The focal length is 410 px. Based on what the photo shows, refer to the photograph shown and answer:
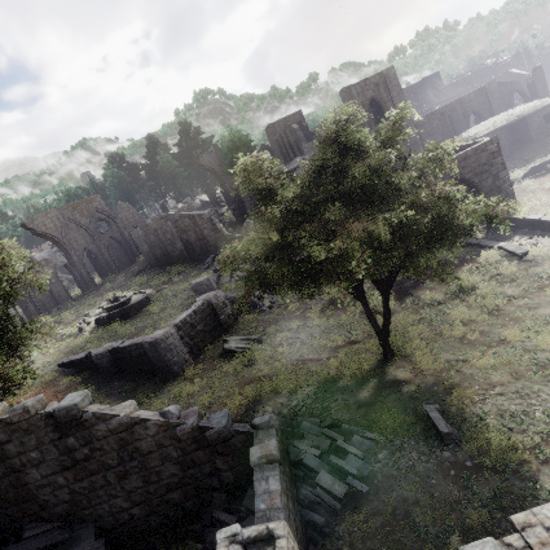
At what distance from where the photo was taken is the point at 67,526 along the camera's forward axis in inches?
482

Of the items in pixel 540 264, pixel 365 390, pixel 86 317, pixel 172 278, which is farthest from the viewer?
pixel 172 278

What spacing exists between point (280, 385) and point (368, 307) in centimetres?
491

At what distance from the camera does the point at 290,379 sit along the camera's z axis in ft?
59.1

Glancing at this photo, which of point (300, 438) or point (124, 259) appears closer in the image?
point (300, 438)

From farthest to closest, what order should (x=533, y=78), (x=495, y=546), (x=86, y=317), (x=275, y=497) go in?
(x=533, y=78) → (x=86, y=317) → (x=275, y=497) → (x=495, y=546)

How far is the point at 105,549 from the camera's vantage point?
1171 centimetres

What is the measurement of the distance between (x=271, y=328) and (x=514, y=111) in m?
33.2

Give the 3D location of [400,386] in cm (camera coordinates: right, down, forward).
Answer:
(445, 398, 1471)

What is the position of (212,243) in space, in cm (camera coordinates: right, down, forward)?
(-652, -318, 4326)

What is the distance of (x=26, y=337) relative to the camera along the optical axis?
16.2m

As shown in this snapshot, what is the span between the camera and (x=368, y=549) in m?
9.89

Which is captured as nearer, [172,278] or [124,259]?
[172,278]

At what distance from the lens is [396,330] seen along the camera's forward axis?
19180mm

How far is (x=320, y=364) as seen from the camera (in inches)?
731

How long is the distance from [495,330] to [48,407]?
1617cm

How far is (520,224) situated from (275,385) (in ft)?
57.8

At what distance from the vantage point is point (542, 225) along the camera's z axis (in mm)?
22770

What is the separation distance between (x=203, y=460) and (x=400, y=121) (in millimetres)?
12876

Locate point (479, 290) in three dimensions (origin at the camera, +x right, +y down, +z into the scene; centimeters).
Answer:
(944, 75, 1927)

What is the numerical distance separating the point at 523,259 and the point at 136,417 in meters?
18.7

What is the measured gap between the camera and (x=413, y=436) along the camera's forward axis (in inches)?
493

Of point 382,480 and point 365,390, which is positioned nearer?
point 382,480
